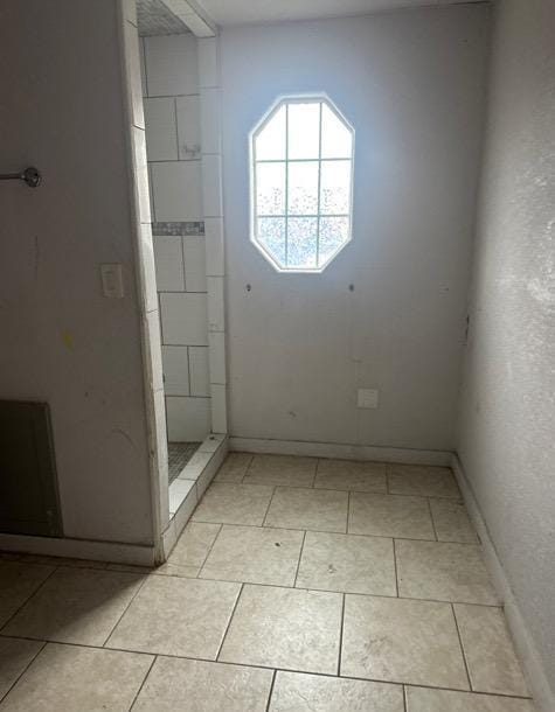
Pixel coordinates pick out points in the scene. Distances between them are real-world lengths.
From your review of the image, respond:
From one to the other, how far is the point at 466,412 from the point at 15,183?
2.01 m

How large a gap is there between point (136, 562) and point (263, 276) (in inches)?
55.2

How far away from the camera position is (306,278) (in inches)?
96.0

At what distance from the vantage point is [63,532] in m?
1.89

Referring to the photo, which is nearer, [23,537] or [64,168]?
[64,168]

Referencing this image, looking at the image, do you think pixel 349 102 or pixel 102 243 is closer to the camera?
pixel 102 243

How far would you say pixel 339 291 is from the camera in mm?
2432

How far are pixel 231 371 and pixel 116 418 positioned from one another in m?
0.96

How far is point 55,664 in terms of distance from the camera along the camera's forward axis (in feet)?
4.70

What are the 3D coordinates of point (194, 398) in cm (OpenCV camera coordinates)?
(-45, 23, 271)

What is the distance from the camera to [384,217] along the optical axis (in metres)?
2.31

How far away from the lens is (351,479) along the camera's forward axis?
245 centimetres

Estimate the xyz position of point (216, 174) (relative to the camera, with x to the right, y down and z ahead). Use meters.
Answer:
(-0.29, -0.87, 2.39)

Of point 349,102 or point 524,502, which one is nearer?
point 524,502

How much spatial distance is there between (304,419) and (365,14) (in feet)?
6.18

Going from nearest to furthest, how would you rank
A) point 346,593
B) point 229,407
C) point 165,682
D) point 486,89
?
1. point 165,682
2. point 346,593
3. point 486,89
4. point 229,407

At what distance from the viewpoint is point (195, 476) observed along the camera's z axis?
7.41ft

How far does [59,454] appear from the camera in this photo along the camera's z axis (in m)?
1.81

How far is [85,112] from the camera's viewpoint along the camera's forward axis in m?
1.52

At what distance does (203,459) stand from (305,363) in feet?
2.29

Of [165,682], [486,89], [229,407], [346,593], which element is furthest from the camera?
[229,407]

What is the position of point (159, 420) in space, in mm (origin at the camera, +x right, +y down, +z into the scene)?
(-426, 234, 1793)

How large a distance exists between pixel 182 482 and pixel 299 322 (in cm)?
95
